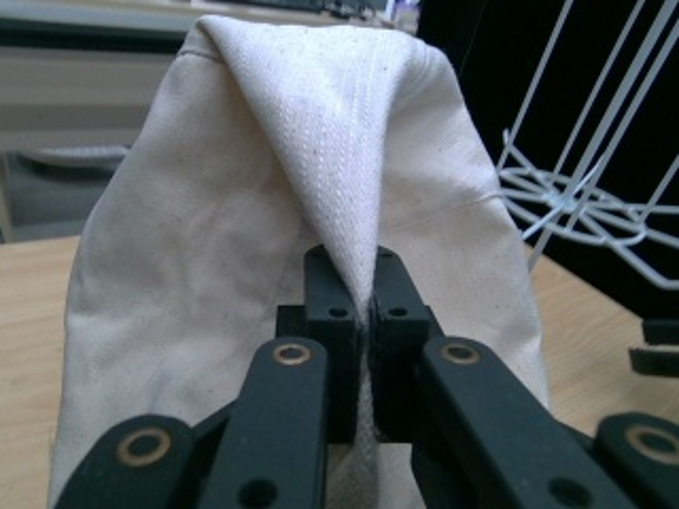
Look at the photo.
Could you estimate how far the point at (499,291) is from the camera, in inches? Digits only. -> 6.0
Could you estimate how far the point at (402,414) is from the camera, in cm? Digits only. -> 8.5
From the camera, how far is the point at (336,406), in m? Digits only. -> 0.083
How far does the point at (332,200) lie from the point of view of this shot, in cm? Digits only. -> 9.6
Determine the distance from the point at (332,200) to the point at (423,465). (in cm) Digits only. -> 5.2
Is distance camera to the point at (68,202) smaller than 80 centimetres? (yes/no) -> No.
